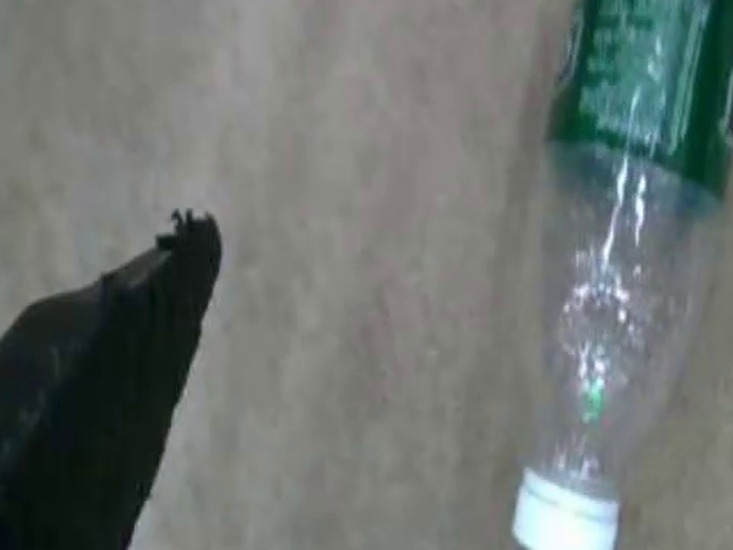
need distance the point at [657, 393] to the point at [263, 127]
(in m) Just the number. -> 0.176
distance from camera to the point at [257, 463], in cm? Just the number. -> 29.6
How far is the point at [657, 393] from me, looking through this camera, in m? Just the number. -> 0.225
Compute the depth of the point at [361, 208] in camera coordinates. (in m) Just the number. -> 0.296
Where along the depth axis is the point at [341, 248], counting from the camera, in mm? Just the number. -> 297
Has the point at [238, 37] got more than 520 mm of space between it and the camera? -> no
